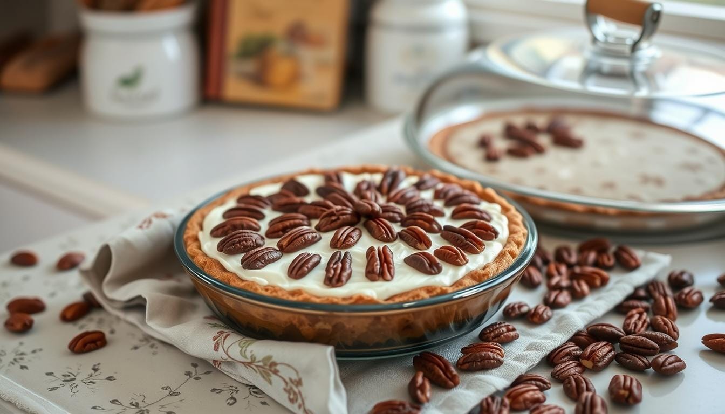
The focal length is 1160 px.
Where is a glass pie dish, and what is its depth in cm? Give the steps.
Pixel: (360, 317)
Edge pixels: (209, 306), (496, 309)
Size in pixels = sqrt((496 - 209)**2 + (309 - 306)**2) = 287 px
Real size ~ 18.9 cm
Distance = focal length * real size / size in pixels = 1160 * 18.9 / 287 = 76.4 cm
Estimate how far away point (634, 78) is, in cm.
100.1
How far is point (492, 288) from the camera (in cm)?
77.1
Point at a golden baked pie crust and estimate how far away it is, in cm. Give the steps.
Pixel: (360, 298)
Edge pixels: (186, 249), (526, 237)
Size in pixels = sqrt((526 - 186)**2 + (249 - 237)**2) = 340 px
Real size ~ 23.5 cm
Distance = focal length * real size / size in pixels = 1160 * 23.5 / 340 = 80.2 cm
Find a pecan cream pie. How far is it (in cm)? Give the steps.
Pixel: (354, 235)
Edge pixels: (183, 239), (526, 233)
Size in pixels = sqrt((526 - 183)**2 + (239 - 233)**2) = 343 px
Real size ~ 24.2 cm
Distance = focal length * real size / size in pixels = 1160 * 24.2 / 343 = 81.8 cm
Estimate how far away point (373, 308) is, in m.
0.738
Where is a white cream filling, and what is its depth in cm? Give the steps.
Pixel: (357, 251)
Edge pixels: (203, 246), (499, 251)
Size in pixels = sqrt((499 - 203)**2 + (251 - 246)**2) = 296 px
Real size ~ 20.0 cm
Distance = focal length * real size / size in pixels = 1160 * 20.0 / 296 = 78.4 cm
